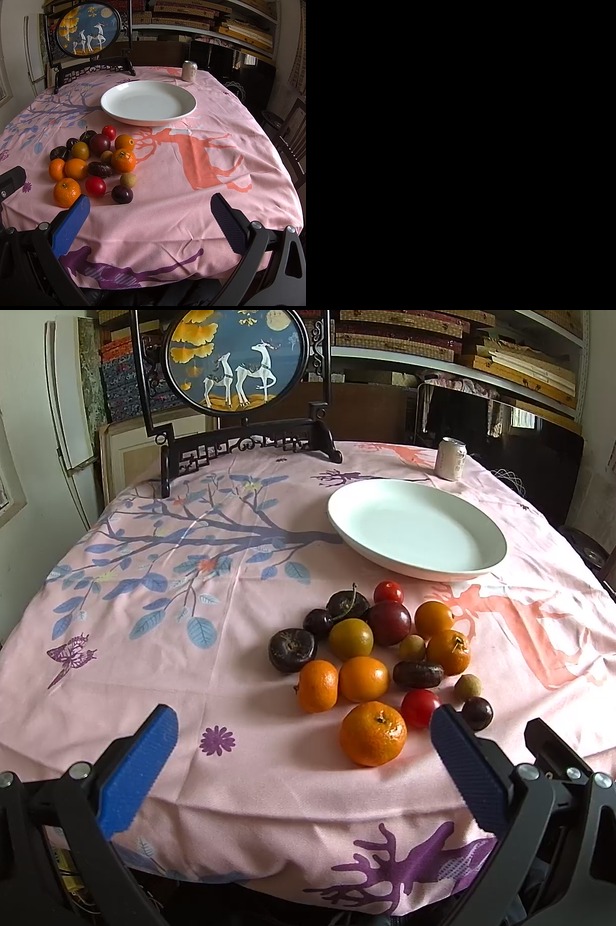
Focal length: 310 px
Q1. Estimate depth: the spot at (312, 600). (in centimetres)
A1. Close to 31.9 cm.

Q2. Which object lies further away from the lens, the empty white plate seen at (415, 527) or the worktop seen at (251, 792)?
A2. It would be the empty white plate.

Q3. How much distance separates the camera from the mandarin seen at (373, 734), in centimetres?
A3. That's 18.4 cm.

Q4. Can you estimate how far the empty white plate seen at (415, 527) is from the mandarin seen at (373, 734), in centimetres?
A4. Estimated: 33.0 cm.

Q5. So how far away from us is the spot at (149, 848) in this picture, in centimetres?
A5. It's about 14.6 cm away.

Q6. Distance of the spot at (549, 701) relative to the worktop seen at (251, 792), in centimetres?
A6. Just about 26.3 cm.

